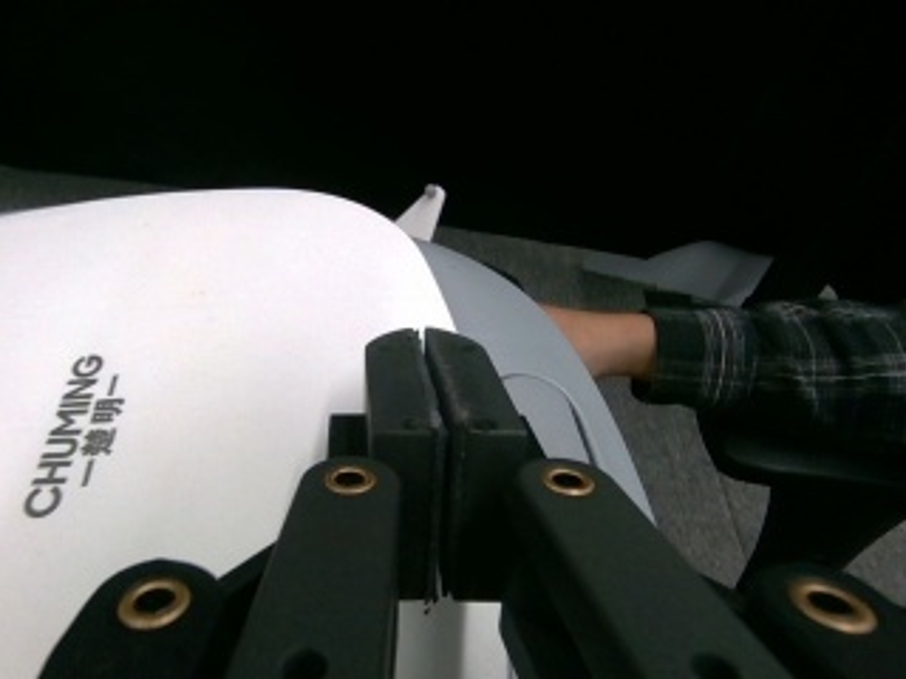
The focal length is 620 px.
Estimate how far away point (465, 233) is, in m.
1.567
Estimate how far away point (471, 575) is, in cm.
8.4
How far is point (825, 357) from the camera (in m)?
0.372
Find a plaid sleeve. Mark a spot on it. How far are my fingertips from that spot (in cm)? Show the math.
Where the fingertips would meet: pixel (417, 380), depth ≈ 11.4 cm
Plaid sleeve: pixel (850, 366), depth ≈ 36.6 cm
Ahead = object depth − fingertip depth = 36.6 − 11.4 = 25.2 cm
Right of the fingertips ≈ 28.2 cm
Down from the fingertips ≈ 0.8 cm
Straight-line distance = √(ahead² + right² + down²) = √(25.2² + 28.2² + 0.8²) = 37.8 cm
